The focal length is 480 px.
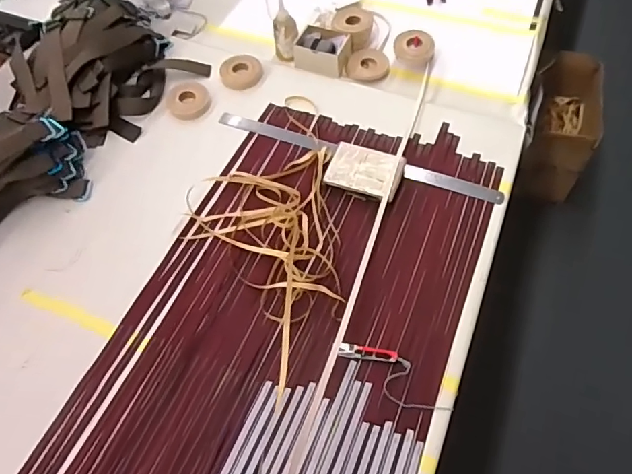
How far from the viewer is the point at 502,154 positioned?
3.231 feet

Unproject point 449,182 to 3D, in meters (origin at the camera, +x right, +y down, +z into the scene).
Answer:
(0.271, -0.111, 0.965)

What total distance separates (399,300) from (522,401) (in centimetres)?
90.1

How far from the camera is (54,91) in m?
1.046

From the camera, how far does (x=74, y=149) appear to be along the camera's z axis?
3.365ft

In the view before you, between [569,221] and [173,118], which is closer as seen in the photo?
[173,118]

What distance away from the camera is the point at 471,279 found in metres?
0.851

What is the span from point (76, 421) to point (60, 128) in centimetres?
55.9

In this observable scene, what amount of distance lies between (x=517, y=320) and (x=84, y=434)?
1.305 meters

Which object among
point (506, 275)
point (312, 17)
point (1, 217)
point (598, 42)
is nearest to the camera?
point (1, 217)

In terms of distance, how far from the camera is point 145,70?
1.172 metres

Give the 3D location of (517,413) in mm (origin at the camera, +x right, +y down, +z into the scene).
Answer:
(621, 541, 1478)

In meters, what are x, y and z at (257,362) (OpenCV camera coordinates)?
(-0.096, 0.208, 0.815)

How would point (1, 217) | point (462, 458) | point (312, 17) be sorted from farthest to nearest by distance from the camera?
1. point (462, 458)
2. point (312, 17)
3. point (1, 217)

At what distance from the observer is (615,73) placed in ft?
7.039

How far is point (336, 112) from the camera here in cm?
108.4

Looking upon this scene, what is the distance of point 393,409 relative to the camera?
0.753 meters

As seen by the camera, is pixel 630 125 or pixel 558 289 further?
pixel 630 125

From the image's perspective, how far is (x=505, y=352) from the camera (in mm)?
1579

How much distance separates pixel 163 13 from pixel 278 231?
2.532 feet

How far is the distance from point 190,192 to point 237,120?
0.717 ft

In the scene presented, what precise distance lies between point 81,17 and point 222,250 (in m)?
0.680
